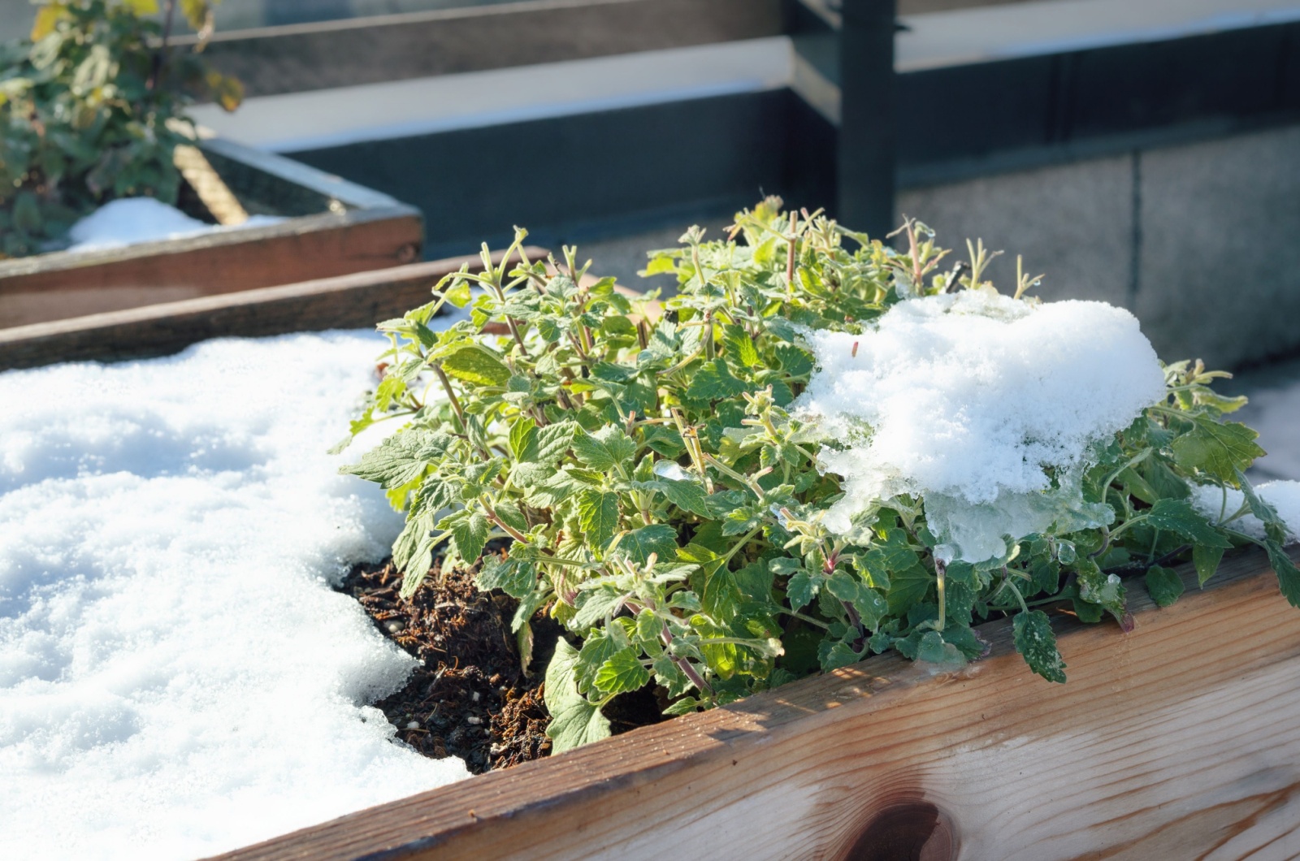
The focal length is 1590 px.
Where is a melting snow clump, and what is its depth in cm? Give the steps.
Location: (978, 413)
Edge pixels: (827, 436), (1163, 384)
Span in the image = sqrt((1163 - 827)^2 + (436 - 384)^2) = 340 px
Physical span: about 15.0 cm
Distance = focal length * physical span / span in the image = 1590 * 15.0 / 340 = 70.1 cm
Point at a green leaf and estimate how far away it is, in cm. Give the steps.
Location: (569, 704)
Edge pixels: (556, 642), (580, 746)
Span in the image = sqrt((580 - 556)^2 + (746 - 642)^2) = 107 px
Physical span: about 4.8 cm
Distance = focal length * physical span / span in the image = 1590 * 4.8 / 107 = 71.3 cm
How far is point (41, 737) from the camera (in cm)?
74.1
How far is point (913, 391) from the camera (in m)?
0.70
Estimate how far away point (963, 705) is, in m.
0.68
